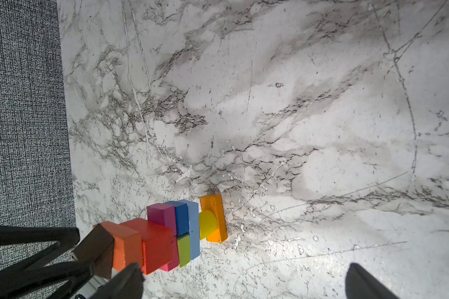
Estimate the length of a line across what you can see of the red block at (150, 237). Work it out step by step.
Actual span ≈ 5.2 cm
Endpoints: (142, 219), (164, 265)
Span in the image = √((164 - 142)² + (265 - 219)²) = 51 px
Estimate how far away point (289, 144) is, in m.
0.222
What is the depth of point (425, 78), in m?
0.156
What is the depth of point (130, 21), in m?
0.367
